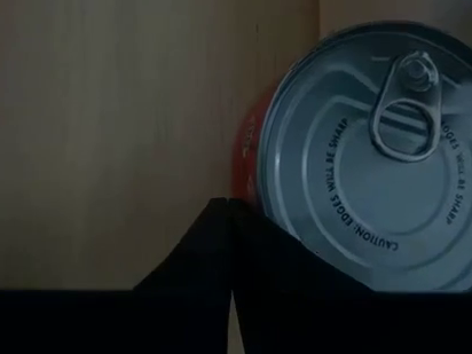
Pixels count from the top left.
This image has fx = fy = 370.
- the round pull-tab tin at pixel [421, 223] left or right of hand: right
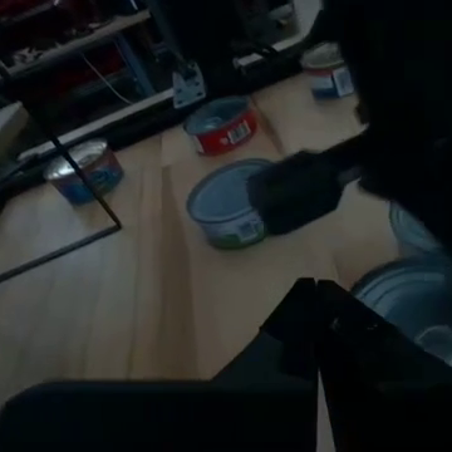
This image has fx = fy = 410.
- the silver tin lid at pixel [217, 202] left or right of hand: left
